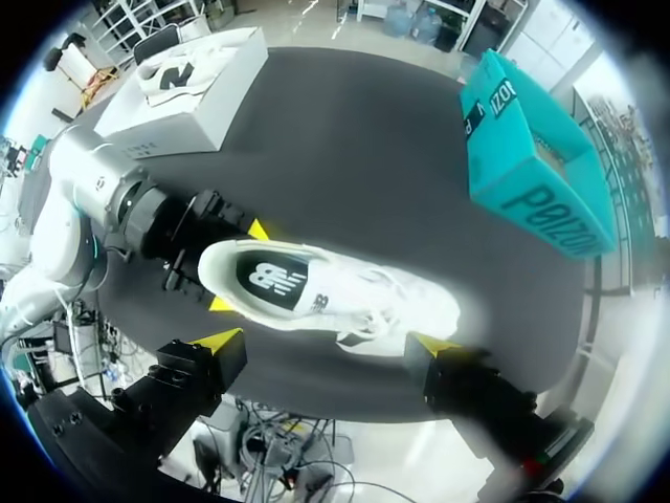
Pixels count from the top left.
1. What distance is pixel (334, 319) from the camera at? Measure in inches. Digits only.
6.8
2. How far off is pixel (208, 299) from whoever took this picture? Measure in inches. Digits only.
9.0
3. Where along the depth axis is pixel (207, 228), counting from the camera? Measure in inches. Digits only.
9.2
